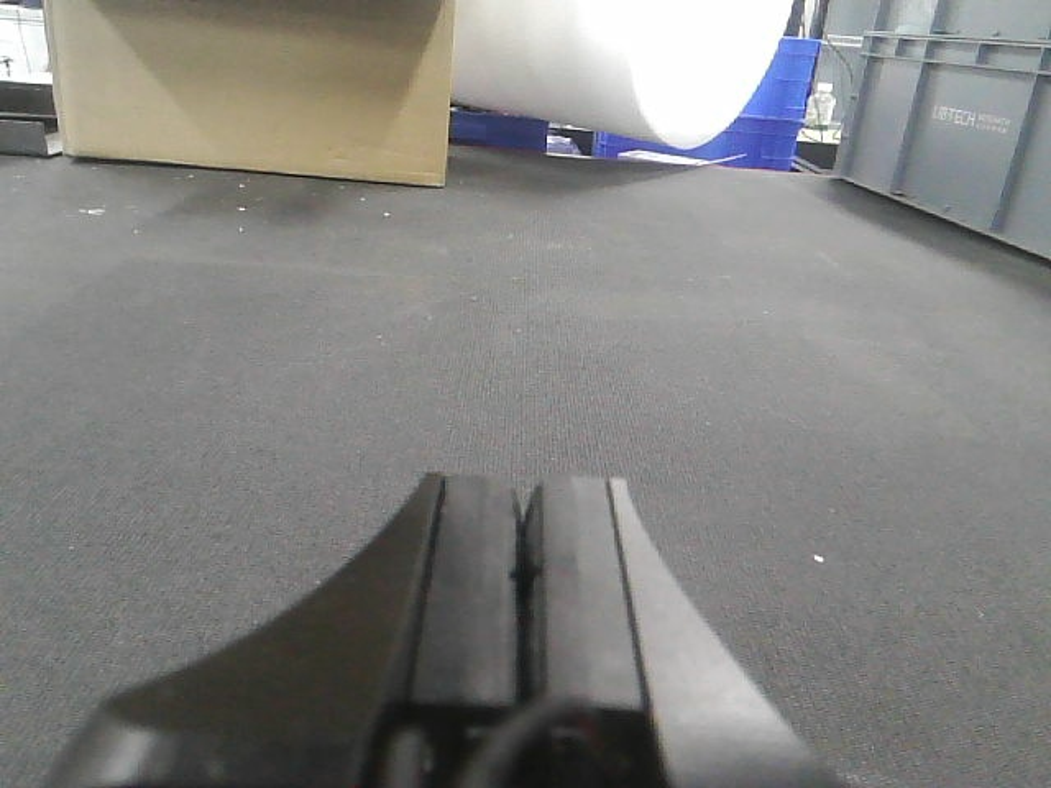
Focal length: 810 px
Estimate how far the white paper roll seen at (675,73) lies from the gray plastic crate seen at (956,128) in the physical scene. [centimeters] approx. 36.3 cm
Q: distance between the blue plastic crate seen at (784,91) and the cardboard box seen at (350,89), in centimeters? approx. 97.7 cm
